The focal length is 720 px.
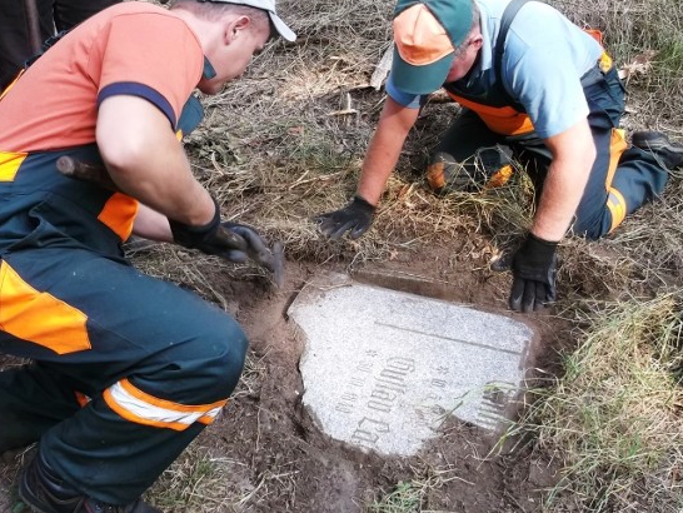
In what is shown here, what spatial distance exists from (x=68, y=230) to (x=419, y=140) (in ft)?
7.64

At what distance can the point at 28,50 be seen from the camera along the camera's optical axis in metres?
3.17

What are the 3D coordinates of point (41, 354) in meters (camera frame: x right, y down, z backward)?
(-0.75, 0.25, -1.81)

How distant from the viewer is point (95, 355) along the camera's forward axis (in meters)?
1.78

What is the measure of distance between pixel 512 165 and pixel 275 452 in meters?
1.79

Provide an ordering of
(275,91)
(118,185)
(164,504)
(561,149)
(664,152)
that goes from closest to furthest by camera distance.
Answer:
(118,185) < (164,504) < (561,149) < (664,152) < (275,91)

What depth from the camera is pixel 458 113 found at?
13.1 feet

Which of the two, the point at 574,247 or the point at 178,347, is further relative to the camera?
the point at 574,247

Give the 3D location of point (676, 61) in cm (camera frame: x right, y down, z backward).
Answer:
(195, -113, -422)

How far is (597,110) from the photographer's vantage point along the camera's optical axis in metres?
3.19

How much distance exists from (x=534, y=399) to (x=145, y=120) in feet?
5.36

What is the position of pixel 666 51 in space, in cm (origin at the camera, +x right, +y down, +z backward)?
(191, -120, -426)

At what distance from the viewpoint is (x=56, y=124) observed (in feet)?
5.81

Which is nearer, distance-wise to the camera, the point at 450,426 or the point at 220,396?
the point at 220,396

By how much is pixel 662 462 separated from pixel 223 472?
1.39 m

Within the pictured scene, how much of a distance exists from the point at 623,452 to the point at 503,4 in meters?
1.68

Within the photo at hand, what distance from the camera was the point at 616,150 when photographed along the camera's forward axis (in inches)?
133

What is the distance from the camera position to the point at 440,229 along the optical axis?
3.27 metres

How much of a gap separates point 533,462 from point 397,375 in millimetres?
563

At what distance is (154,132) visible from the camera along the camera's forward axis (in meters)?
1.58

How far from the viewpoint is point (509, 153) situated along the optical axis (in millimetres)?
3399

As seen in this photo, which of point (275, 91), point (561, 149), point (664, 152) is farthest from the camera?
point (275, 91)
